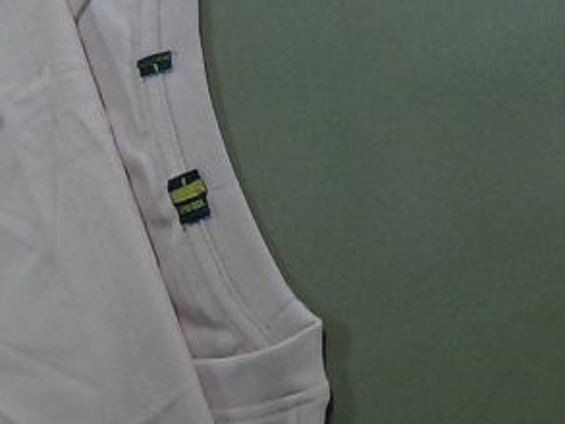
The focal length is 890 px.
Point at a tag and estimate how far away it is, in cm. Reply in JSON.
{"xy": [188, 193], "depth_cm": 29.9}
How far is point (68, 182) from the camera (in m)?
0.312
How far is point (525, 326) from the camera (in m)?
0.263
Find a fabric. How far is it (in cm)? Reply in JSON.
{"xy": [47, 392], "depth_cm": 30.6}
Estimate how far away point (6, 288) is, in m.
0.317
